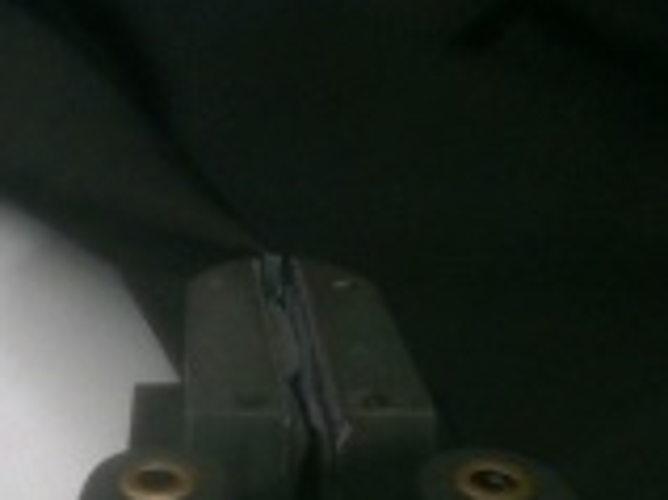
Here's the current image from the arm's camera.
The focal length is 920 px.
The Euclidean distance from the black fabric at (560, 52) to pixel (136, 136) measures 9.7 cm.
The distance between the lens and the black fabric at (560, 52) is 19.9 cm.
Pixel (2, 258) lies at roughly 13.3 cm from the camera.
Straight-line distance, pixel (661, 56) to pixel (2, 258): 14.3 cm.
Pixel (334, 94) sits 16.9 cm from the camera.
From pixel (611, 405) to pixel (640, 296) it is 2.4 cm.
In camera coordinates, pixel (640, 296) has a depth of 18.2 cm.
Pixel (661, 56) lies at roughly 20.4 cm from the camera.
